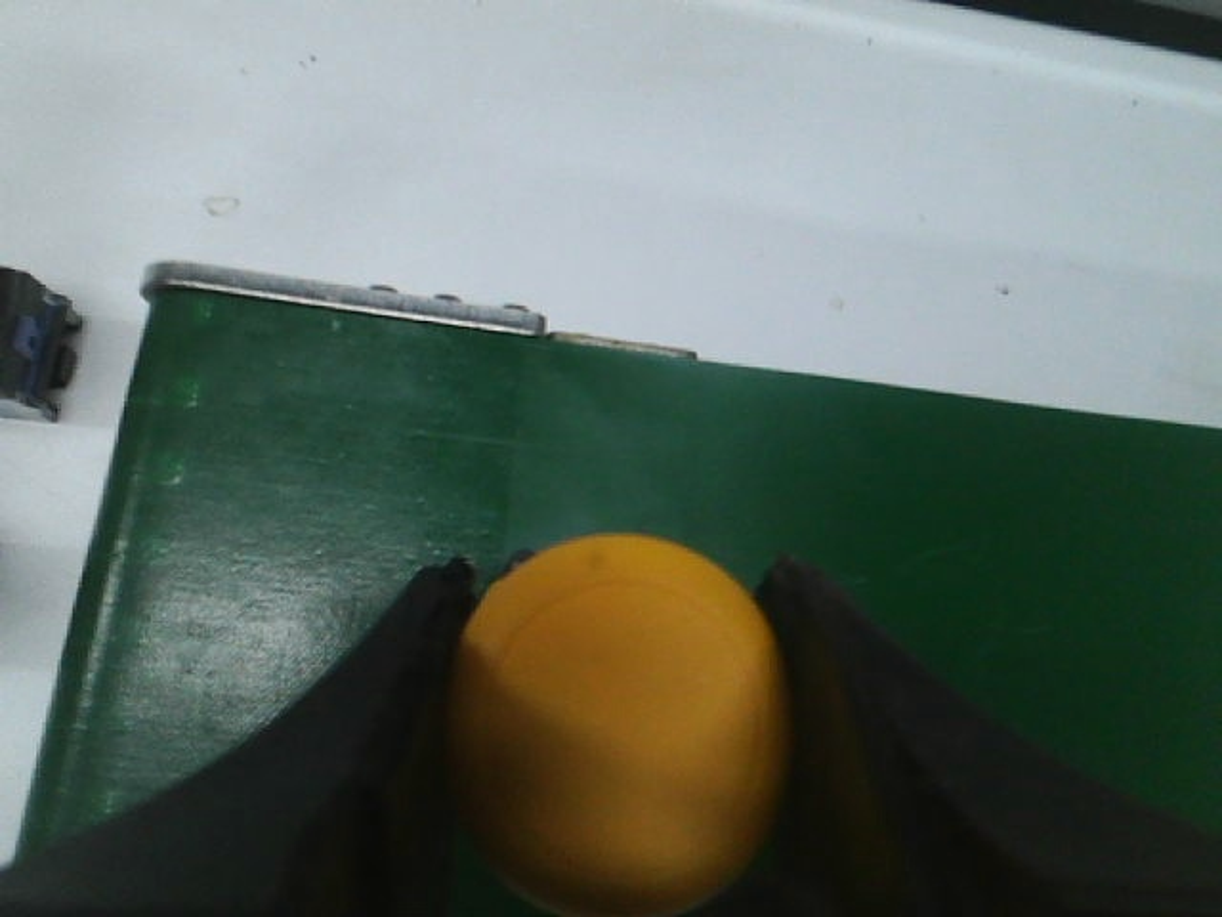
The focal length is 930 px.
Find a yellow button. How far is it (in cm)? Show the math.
Location: (621, 721)
Opposite edges: (449, 725), (787, 725)
Apparent size = 787 − 449 = 338 px
Physical size ≈ 3.8 cm
Distance = focal length × physical size ÷ apparent size = 930 × 3.8 ÷ 338 = 10.5 cm
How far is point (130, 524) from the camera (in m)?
0.17
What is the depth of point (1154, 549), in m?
0.20
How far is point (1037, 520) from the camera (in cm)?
20.2
